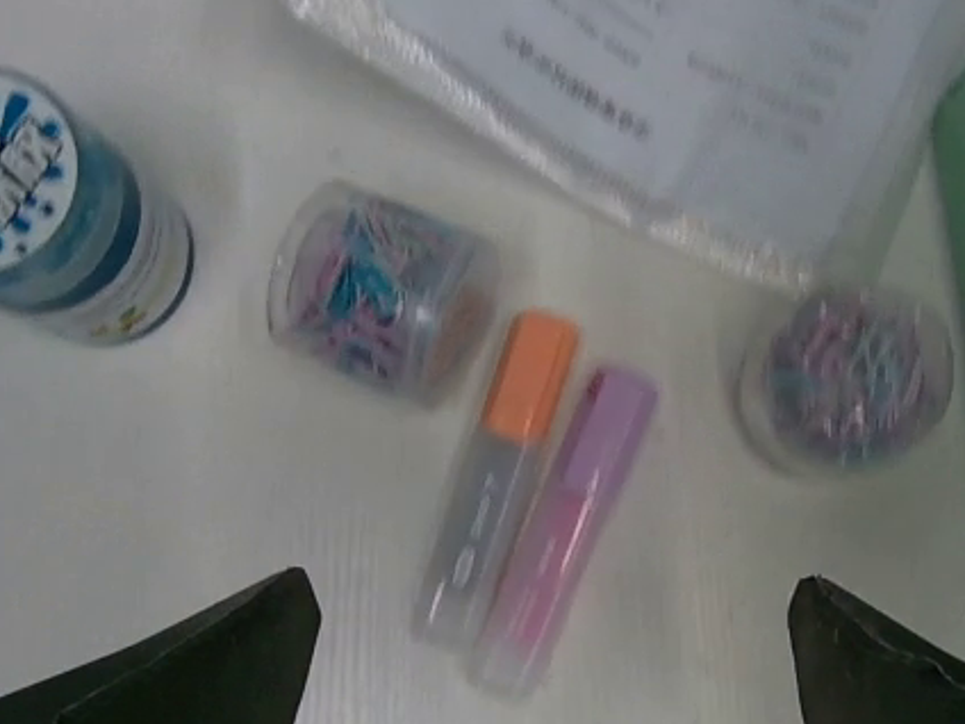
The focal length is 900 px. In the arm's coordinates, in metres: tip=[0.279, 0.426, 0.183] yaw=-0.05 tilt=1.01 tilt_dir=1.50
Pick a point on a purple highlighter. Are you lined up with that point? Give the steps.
Purple highlighter: at (567, 529)
Going straight down, the gripper lands at: (555, 598)
Error right in the image ~ 0.005 m
Error up in the image ~ 0.022 m
Image right, in the arm's axes = (cos(yaw), sin(yaw)) = (cos(-0.05), sin(-0.05)) = (0.999, -0.050)
Image up, in the arm's axes = (-sin(yaw), cos(yaw)) = (0.050, 0.999)
Move = error right * image right + error up * image up = 0.005 * (0.999, -0.050) + 0.022 * (0.050, 0.999) = (0.006, 0.022) m
Goal = tip + move = (0.279, 0.426) + (0.006, 0.022) = (0.285, 0.448) m
Length of the move = sqrt(0.006**2 + 0.022**2) = 0.023 m
Lined up (within 0.02 m)? 0.023 >= 0.02, so no
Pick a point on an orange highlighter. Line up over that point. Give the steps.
Orange highlighter: at (499, 472)
Going straight down, the gripper lands at: (555, 598)
Error right in the image ~ -0.019 m
Error up in the image ~ 0.041 m
Image right, in the arm's axes = (cos(yaw), sin(yaw)) = (cos(-0.05), sin(-0.05)) = (0.999, -0.050)
Image up, in the arm's axes = (-sin(yaw), cos(yaw)) = (0.050, 0.999)
Move = error right * image right + error up * image up = -0.019 * (0.999, -0.050) + 0.041 * (0.050, 0.999) = (-0.017, 0.042) m
Goal = tip + move = (0.279, 0.426) + (-0.017, 0.042) = (0.262, 0.468) m
Length of the move = sqrt((-0.017)**2 + 0.042**2) = 0.045 m
Lined up to begin with (within 0.02 m)? 0.045 >= 0.02, so no
